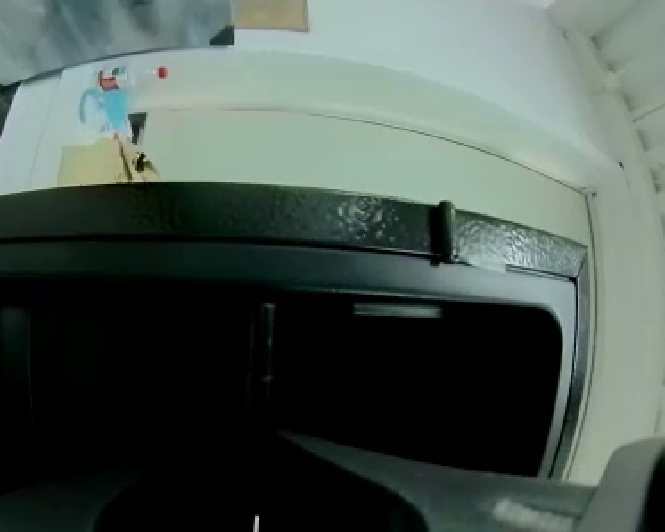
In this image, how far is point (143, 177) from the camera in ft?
1.779

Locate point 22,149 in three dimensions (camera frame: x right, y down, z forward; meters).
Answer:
(-0.786, -0.359, 0.386)

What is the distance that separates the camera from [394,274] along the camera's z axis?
9.4cm

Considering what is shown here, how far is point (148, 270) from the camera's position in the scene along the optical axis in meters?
0.070

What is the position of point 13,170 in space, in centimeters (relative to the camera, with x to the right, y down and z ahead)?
(-80.3, -29.6, 37.3)

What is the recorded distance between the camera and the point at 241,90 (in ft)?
2.313

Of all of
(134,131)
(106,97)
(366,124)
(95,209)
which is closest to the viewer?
(95,209)

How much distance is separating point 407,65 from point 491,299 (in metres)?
0.855

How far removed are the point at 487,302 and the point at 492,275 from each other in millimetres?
11

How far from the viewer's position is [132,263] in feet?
0.222

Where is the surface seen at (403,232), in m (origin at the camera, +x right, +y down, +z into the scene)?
(0.025, -0.011, 0.097)

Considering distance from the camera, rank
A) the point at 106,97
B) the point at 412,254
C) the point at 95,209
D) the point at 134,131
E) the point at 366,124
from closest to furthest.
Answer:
1. the point at 95,209
2. the point at 412,254
3. the point at 106,97
4. the point at 134,131
5. the point at 366,124

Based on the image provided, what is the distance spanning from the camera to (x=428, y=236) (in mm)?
100

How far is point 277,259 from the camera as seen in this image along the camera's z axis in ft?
0.269

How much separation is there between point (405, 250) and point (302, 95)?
0.855m

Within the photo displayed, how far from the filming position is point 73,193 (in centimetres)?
6.2

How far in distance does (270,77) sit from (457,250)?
80.8 centimetres

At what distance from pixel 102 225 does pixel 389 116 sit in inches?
38.76

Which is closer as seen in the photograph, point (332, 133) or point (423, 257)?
point (423, 257)

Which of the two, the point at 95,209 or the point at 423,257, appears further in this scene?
the point at 423,257

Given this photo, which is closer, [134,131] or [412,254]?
[412,254]

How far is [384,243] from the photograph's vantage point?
0.094 m
